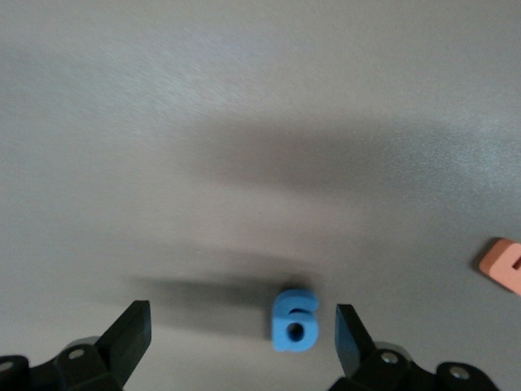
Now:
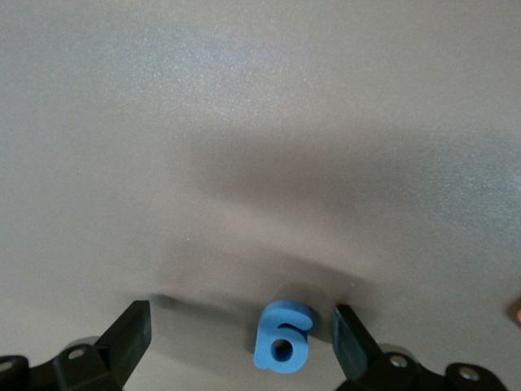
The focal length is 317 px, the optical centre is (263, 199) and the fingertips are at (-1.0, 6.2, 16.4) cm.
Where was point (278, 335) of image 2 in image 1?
[290, 320]
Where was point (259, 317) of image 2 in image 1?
[271, 304]
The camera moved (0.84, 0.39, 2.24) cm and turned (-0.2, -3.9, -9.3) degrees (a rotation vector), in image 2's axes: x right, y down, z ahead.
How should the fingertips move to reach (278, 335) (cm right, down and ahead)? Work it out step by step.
In image 1: (290, 320)
Lens distortion: small
Without the rotation = (290, 320) rotated by (0.2, 3.9, 9.3) degrees = (292, 324)
Disparity in x = 292 - 278 = 14 px
Pixels from centre = 292 - 263 = 29 px
Depth = (focal length · move right - pixels from centre · move ahead) / disparity = (317 · 0.84 - 29 · 2.24) / 14 = (266.28 - 64.96) / 14 = 201.32 / 14 = 14.4 cm
Right of the camera = (x - centre x) · depth / focal length = (278 - 263) · 14.4 / 317 = 0.7 cm
Down from the camera = (y - centre y) · depth / focal length = (335 - 199) · 14.4 / 317 = 6.2 cm
Offset = (right, down, depth) - fingertips = (0.7, 6.2, 14.4) - (-1.0, 6.2, 16.4) = (1.7, 0.0, -2.0) cm
Would the fingertips close on that exact spot? yes
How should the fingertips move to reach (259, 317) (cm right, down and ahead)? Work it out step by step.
In image 1: (271, 304)
Lens distortion: small
Without the rotation = (271, 304) rotated by (0.2, 3.9, 9.3) degrees = (276, 305)
Disparity in x = 276 - 259 = 17 px
Pixels from centre = 276 - 263 = 13 px
Depth = (focal length · move right - pixels from centre · move ahead) / disparity = (317 · 0.84 - 13 · 2.24) / 17 = (266.28 - 29.12) / 17 = 237.16 / 17 = 14.0 cm
Right of the camera = (x - centre x) · depth / focal length = (259 - 263) · 14.0 / 317 = -0.2 cm
Down from the camera = (y - centre y) · depth / focal length = (317 - 199) · 14.0 / 317 = 5.2 cm
Offset = (right, down, depth) - fingertips = (-0.2, 5.2, 14.0) - (-1.0, 6.2, 16.4) = (0.8, -1.0, -2.4) cm
Would the fingertips close on that exact spot? maybe
